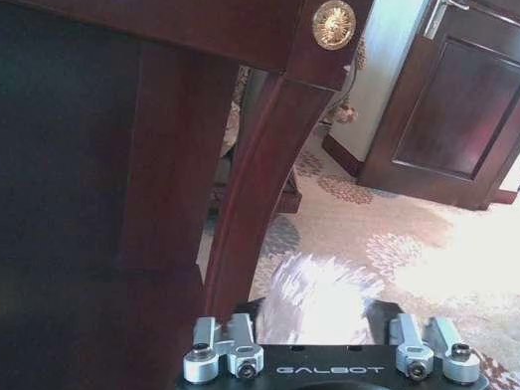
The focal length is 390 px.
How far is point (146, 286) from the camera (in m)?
0.84
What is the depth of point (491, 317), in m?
1.28
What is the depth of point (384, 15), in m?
1.92
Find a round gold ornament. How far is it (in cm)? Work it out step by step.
Position in the image: (334, 24)
Opposite edges: (311, 24), (355, 24)
Apparent size = 355 - 311 = 44 px
True size ≈ 4.3 cm
Distance = focal length · true size / apparent size = 390 · 4.3 / 44 = 38.1 cm
